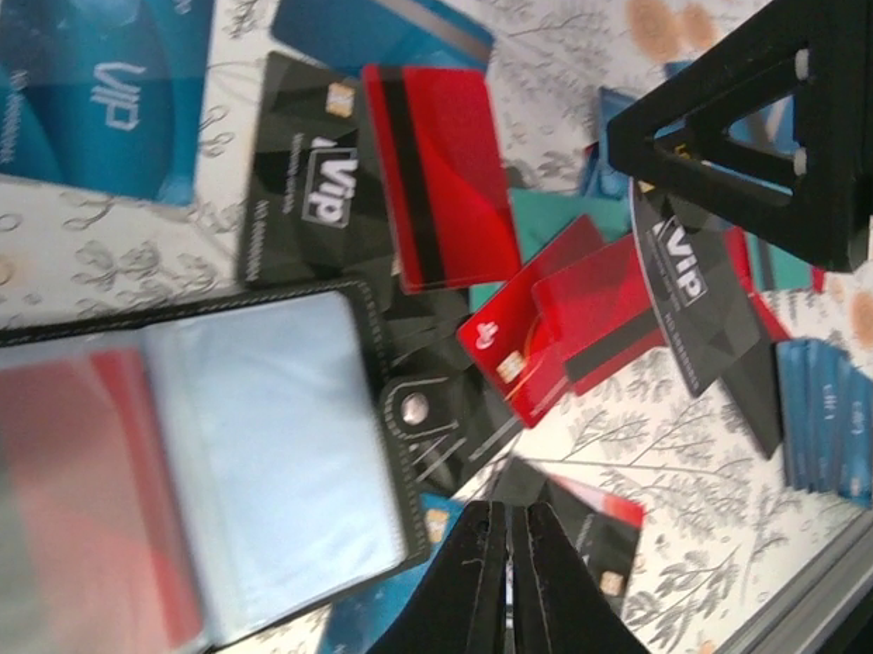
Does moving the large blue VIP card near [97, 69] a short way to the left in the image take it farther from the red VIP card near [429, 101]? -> yes
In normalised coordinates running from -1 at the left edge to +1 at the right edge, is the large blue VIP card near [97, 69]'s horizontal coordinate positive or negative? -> negative
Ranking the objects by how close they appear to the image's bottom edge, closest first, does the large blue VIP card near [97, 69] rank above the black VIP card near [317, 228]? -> no
